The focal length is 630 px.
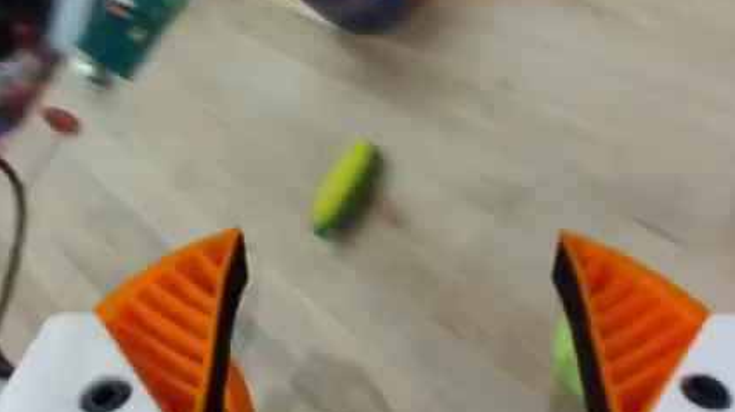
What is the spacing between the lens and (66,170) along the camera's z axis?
81.3 cm

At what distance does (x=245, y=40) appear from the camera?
720mm

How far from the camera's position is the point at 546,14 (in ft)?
1.73

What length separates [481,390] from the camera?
443mm

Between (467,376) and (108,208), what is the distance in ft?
1.58

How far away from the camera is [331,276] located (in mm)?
545

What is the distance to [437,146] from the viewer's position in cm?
53.6

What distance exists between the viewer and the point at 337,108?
61.2 cm

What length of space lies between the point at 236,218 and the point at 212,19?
0.28 metres

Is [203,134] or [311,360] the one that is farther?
[203,134]

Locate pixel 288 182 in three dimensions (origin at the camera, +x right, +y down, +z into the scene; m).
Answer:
(-0.075, -0.022, 0.609)

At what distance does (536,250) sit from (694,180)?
4.53 inches

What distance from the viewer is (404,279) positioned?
1.660 feet

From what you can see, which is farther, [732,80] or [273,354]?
[273,354]

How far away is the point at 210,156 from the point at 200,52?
15.0 centimetres

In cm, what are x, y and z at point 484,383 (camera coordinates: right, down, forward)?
(8.3, 12.6, 44.3)

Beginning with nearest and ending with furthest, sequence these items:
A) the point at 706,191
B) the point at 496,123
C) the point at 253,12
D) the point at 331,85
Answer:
1. the point at 706,191
2. the point at 496,123
3. the point at 331,85
4. the point at 253,12

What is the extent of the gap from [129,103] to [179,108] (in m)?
0.10

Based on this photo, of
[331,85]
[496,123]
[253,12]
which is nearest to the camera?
[496,123]

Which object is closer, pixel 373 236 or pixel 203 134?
pixel 373 236

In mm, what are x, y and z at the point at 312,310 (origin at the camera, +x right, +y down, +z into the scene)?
(-46, 90, 541)

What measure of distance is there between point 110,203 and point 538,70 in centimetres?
50.2

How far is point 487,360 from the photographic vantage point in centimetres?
44.8
